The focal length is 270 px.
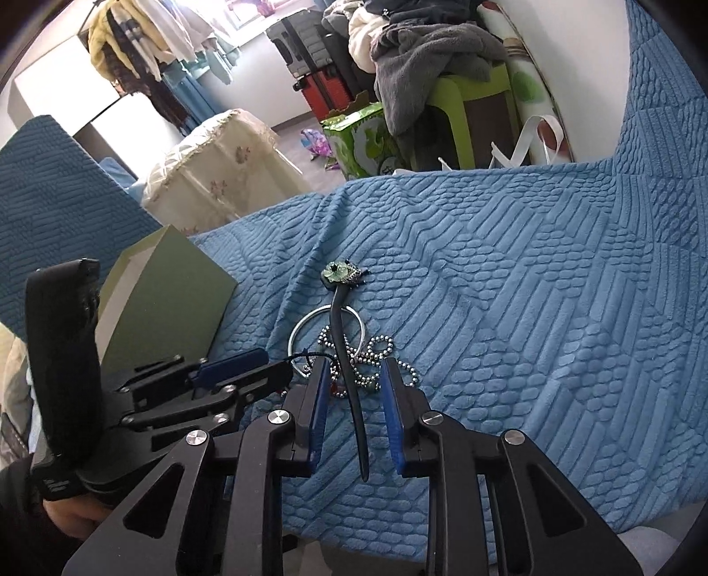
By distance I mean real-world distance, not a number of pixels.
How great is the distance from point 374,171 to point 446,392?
2.399 ft

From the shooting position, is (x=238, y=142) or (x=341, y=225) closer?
(x=341, y=225)

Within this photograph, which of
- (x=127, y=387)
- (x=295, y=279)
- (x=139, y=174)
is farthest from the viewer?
(x=139, y=174)

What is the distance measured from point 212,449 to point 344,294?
171mm

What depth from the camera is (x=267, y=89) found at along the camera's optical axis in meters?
1.732

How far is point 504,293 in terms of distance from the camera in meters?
0.179

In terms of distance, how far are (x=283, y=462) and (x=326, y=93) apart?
1.679 m

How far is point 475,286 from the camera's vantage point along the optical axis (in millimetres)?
191

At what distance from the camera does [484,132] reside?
19.03 inches

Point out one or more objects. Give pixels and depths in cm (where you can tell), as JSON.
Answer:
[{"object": "blue quilted blanket", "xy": [509, 275], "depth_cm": 18.5}, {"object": "black hair stick", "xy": [350, 377], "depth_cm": 17.4}, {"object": "rack", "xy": [146, 49]}, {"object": "lace-trimmed cover", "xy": [221, 160]}]

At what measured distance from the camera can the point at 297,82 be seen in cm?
117.9

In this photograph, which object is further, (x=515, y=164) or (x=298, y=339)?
(x=515, y=164)

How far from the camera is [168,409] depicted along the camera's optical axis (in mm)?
104

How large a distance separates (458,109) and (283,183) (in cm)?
60.3

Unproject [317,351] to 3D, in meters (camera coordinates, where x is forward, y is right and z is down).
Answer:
(0.209, -0.027, 0.043)

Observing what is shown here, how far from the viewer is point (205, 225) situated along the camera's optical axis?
1.901ft

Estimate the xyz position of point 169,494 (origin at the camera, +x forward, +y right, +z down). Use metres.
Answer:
(0.046, -0.050, 0.054)

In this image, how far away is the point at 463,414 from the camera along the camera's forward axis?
0.485 feet
